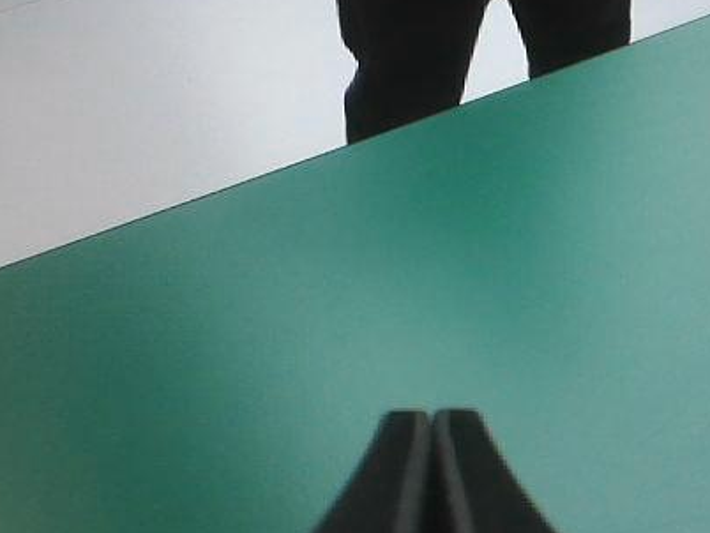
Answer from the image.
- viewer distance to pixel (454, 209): 679mm
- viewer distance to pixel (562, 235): 646mm
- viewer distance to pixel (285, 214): 704mm
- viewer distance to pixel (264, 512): 559mm
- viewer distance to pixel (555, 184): 677mm
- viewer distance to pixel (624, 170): 674mm
